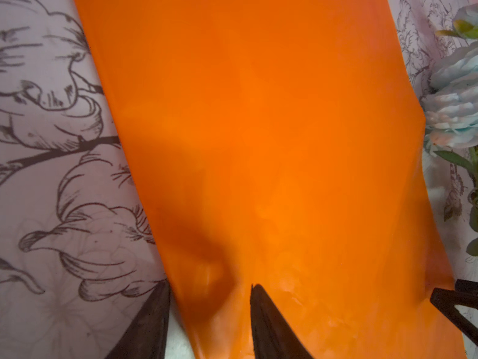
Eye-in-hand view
fingertip-to-orange paper at pixel (268, 115) displacement (cm) = 3.7 to the right, then 6.5 up, then 6.4 forward
